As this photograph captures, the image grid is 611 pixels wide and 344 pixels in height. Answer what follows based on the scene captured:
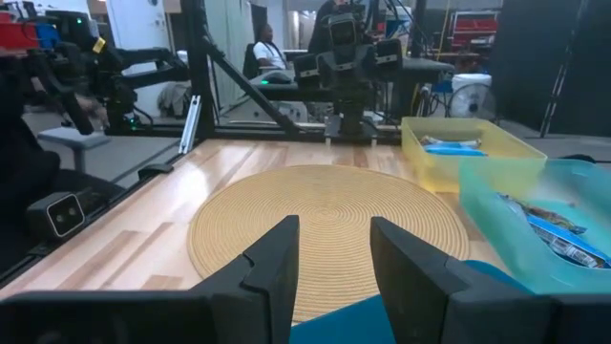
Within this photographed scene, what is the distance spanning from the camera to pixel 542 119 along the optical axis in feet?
9.865

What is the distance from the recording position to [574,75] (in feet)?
9.113

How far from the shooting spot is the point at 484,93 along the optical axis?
2.566 metres

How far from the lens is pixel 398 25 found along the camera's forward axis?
1427mm

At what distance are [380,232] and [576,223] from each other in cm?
48.5

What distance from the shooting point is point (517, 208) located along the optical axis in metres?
0.393

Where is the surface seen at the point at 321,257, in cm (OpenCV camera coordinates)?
(1.7, 9.8, 36.2)

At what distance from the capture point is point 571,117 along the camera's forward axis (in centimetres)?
285.7

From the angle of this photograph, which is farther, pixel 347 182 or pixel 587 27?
pixel 587 27

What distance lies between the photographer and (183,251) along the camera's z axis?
0.373 m

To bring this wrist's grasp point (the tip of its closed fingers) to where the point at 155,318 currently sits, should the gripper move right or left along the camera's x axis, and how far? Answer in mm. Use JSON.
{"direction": "left", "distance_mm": 28}

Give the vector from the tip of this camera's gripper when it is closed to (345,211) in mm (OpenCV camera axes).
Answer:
(46, 38, 347)

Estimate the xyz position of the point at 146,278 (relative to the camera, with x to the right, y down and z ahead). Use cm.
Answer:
(-17.2, 11.3, 33.2)

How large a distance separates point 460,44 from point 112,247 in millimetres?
4065

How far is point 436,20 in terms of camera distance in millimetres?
3538

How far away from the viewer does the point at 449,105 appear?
100.48 inches

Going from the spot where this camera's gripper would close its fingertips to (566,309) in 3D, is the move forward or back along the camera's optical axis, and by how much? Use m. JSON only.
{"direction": "back", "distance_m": 0.073}

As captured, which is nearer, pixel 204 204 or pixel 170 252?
pixel 170 252

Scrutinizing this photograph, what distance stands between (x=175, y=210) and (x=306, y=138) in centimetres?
38.9

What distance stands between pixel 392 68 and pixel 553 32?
3.331 metres

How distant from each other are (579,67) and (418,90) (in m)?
2.373

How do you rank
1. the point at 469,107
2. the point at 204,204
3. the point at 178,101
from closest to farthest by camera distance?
the point at 204,204 → the point at 469,107 → the point at 178,101

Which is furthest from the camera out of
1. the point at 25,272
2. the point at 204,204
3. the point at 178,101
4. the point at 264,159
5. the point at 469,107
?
the point at 178,101

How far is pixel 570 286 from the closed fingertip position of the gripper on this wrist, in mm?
282

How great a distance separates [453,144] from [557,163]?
7.90 inches

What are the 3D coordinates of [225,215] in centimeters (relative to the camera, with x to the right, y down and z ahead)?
(-11.6, 6.1, 44.6)

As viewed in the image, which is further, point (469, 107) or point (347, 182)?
point (469, 107)
